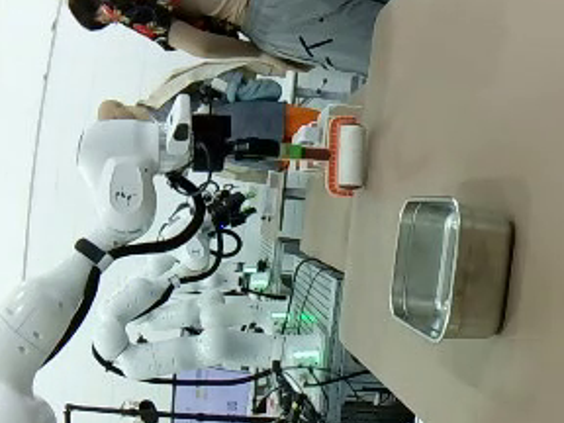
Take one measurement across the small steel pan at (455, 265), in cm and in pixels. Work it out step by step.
Real span: about 11.7 cm
Opposite edges: (444, 338), (459, 200)
Apparent span = sqrt((459 - 444)^2 + (338 - 200)^2) = 139 px
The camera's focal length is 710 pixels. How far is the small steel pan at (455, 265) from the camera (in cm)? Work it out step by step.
Distance from the camera = focal length * real span / apparent span = 710 * 11.7 / 139 = 59.8 cm
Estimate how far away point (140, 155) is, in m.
1.013
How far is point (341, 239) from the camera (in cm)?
217.7
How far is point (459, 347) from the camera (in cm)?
70.5
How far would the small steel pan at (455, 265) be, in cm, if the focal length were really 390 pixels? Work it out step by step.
Distance from the camera = focal length * real span / apparent span = 390 * 11.7 / 139 = 32.8 cm
